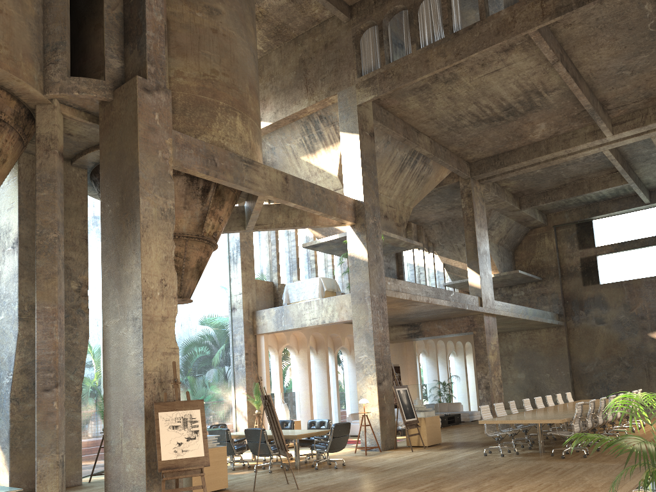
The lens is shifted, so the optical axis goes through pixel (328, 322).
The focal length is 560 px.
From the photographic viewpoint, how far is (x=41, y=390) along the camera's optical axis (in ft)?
27.6

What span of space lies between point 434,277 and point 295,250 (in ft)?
32.4

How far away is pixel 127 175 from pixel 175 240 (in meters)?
3.05

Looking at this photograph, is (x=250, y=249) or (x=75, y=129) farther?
(x=250, y=249)

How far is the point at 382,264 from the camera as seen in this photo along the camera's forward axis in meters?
14.5

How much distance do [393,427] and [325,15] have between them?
437 inches

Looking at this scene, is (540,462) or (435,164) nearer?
(540,462)

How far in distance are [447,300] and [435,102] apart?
19.3 ft

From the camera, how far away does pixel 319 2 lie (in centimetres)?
1411

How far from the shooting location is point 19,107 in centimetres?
885

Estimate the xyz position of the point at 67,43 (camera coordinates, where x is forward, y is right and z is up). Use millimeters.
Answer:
(8818, -4079, 4358)

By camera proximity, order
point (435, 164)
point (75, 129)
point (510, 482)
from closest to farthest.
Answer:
point (510, 482), point (75, 129), point (435, 164)

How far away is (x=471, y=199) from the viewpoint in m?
20.3

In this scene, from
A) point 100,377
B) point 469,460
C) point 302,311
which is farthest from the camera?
point 100,377

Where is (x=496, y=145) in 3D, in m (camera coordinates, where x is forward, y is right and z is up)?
(18.97, 5.66, 5.96)

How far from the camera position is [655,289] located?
24.8 meters

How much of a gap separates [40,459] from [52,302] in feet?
7.69

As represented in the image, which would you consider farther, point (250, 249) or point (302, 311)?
point (250, 249)

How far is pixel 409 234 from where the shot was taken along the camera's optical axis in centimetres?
2536

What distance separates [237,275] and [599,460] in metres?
11.0

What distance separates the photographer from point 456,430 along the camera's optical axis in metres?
17.8

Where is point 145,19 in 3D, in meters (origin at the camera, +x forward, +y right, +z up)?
(8.82, -2.87, 4.74)

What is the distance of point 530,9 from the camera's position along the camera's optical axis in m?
11.8
